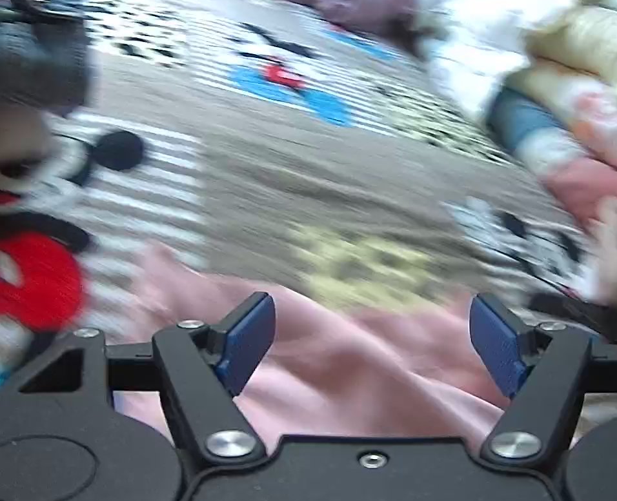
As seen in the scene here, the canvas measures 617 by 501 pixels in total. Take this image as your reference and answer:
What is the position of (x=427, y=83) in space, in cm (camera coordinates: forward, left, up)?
(103.8, -27.2, 38.6)

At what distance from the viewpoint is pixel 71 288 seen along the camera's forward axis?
10.26 inches

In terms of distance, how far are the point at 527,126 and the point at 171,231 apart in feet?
2.470

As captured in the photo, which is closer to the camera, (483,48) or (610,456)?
(610,456)

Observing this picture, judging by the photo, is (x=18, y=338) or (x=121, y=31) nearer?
(x=18, y=338)

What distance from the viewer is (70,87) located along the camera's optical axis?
283mm

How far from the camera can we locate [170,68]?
21.58 inches

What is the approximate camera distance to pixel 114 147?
1.247ft

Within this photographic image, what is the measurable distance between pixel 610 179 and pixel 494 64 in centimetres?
38.8

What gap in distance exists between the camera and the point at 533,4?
2.775 feet

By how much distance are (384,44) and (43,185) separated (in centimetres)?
110.9

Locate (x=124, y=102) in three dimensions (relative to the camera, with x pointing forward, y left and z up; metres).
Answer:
(0.440, 0.188, 0.142)

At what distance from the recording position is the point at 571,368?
77 millimetres

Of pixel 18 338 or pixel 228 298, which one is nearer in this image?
pixel 18 338

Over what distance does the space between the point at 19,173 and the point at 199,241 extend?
0.149 metres

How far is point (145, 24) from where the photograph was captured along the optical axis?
2.090 ft

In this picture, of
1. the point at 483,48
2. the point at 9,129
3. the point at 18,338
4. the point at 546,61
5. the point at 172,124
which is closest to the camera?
the point at 18,338

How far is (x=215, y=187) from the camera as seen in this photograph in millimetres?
398

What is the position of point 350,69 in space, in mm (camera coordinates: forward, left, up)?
(863, -76, 342)

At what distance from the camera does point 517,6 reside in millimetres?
888

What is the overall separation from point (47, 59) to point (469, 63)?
94.6cm

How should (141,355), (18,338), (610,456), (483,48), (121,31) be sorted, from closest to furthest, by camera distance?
1. (610,456)
2. (141,355)
3. (18,338)
4. (121,31)
5. (483,48)

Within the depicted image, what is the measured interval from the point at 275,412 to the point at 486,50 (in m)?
0.982
